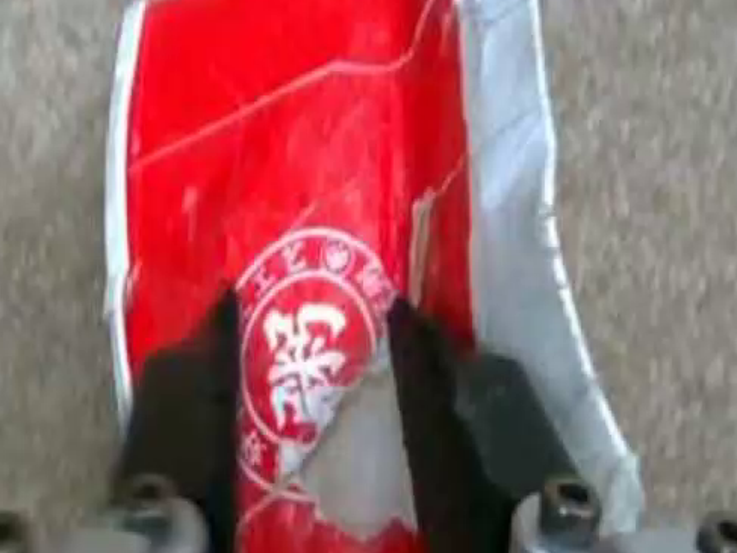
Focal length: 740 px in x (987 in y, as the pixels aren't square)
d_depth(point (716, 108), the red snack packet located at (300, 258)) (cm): 7
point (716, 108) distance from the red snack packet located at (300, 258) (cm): 12
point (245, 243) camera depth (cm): 14
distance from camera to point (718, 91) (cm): 20
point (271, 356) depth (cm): 13
